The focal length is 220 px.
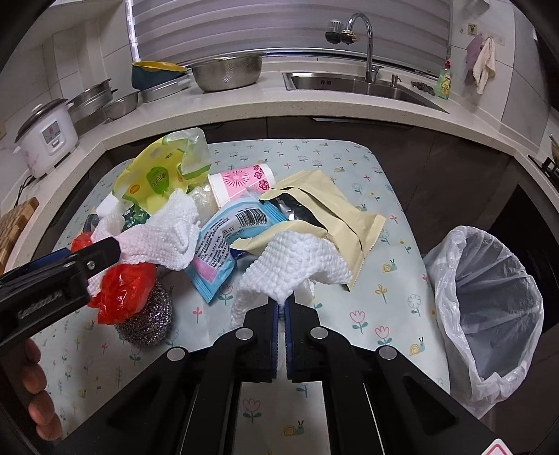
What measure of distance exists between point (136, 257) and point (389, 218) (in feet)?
0.969

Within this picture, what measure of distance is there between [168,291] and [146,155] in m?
0.178

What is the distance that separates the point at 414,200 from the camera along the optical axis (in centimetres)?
70.4

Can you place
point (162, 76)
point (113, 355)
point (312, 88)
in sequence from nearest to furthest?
point (113, 355) < point (162, 76) < point (312, 88)

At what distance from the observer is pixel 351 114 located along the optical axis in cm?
47.5

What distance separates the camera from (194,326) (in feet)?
0.634

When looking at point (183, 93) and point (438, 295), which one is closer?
point (438, 295)

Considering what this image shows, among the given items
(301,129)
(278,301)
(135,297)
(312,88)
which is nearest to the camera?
(278,301)

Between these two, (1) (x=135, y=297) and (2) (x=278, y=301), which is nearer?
(2) (x=278, y=301)

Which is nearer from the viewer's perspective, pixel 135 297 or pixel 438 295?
pixel 135 297

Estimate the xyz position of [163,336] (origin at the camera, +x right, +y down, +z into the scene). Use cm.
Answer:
(-12.0, 11.1, 18.4)

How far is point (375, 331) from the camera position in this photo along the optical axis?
0.587 ft

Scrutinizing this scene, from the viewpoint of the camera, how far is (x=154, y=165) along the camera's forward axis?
0.266 metres

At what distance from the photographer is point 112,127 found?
21.42 inches

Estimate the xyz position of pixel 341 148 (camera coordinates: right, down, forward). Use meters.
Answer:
(0.125, -0.159, 0.412)

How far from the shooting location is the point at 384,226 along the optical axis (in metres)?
0.268

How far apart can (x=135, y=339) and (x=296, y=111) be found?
52.9 centimetres

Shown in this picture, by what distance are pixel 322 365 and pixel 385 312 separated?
159mm

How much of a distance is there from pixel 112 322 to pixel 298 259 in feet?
0.484

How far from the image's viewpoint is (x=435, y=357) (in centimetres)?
14.8

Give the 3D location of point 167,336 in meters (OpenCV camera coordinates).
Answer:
(-0.116, 0.111, 0.185)

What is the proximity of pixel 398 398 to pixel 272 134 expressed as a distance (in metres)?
0.568

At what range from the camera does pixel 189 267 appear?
0.706ft
